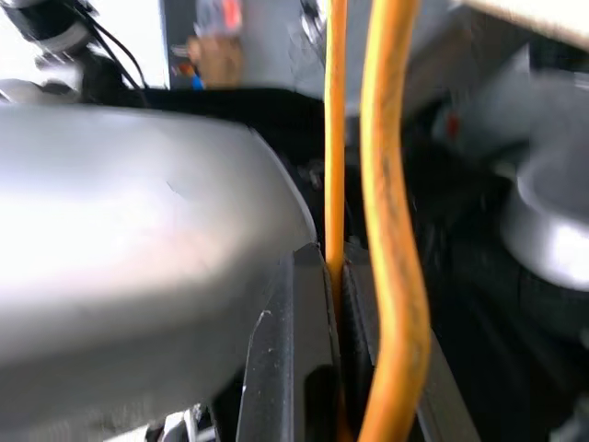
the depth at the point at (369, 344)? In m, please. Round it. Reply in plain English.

Along the camera's viewing axis, the point at (369, 344) is 0.06 m out.

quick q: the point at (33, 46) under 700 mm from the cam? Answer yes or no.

Yes

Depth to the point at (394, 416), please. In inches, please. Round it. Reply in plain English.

From the lens, the point at (394, 416) is about 2 in away.

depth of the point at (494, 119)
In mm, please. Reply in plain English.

The camera sees the point at (494, 119) at a depth of 645 mm.

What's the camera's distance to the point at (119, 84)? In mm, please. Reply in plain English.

From the viewpoint of this photo, the point at (119, 84) is 377 mm away.

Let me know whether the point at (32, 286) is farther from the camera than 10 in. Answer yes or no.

No

